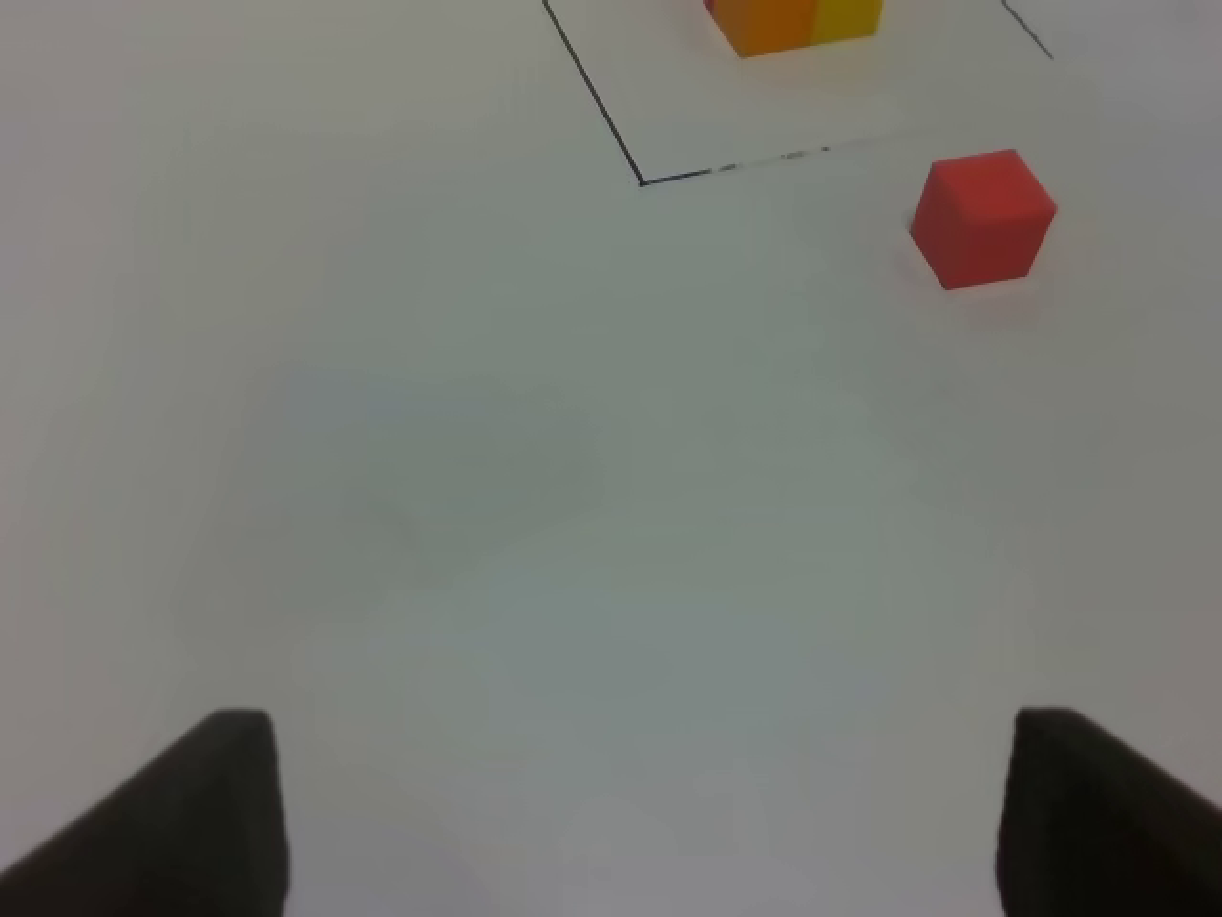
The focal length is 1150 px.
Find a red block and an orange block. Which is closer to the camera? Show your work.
Red block: pixel (982, 220), depth: about 47.0 cm
Orange block: pixel (774, 33), depth: about 59.3 cm
Depths: 47.0 < 59.3
Closer: red block
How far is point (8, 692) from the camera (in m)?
0.373
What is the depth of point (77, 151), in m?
0.536
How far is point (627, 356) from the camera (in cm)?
47.2
